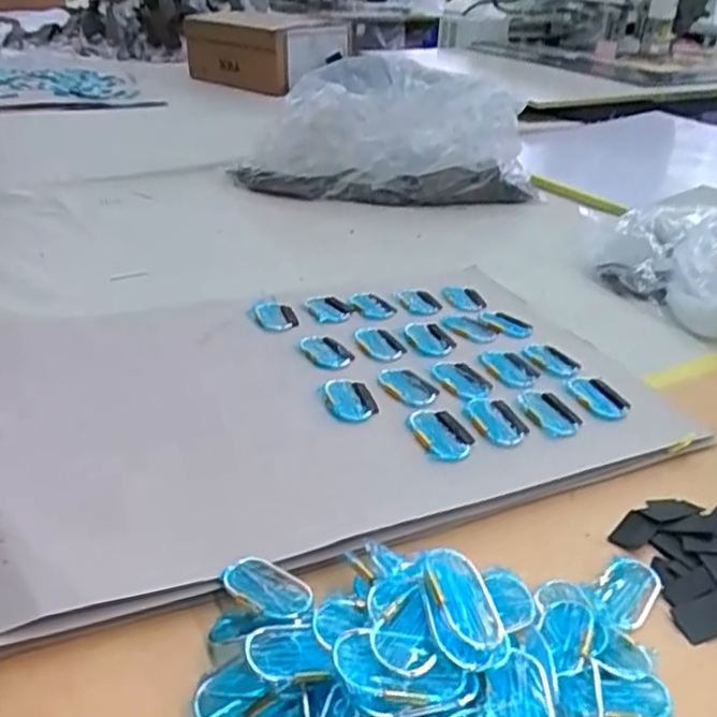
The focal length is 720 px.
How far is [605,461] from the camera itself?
1.802ft

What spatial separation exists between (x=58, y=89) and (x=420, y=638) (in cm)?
167.0

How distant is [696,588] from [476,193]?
73.4 centimetres

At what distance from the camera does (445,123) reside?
106.9 centimetres

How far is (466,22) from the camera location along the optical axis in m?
2.165

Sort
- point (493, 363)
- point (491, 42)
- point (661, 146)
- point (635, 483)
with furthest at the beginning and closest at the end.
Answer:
point (491, 42) → point (661, 146) → point (493, 363) → point (635, 483)

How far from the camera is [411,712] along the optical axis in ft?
0.996

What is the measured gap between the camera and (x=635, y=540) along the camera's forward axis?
0.492m

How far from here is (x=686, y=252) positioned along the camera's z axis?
815mm

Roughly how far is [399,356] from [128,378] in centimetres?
27.9

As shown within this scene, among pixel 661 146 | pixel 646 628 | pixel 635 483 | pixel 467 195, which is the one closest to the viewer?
pixel 646 628

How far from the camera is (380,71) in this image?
1174 millimetres

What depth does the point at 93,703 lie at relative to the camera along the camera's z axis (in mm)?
366

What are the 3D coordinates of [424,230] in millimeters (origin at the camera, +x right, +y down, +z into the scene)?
(93, -181, 1015)

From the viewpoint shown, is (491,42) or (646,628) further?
(491,42)

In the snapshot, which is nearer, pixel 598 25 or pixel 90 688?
pixel 90 688

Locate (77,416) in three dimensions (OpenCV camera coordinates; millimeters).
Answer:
(-290, 60, 744)

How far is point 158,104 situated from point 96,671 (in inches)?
55.50

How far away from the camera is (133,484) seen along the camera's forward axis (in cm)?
77.1

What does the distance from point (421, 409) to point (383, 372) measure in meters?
0.062

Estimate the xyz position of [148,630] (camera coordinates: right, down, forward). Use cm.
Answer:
(-11.9, 15.5, 41.0)

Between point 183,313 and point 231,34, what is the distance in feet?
4.277
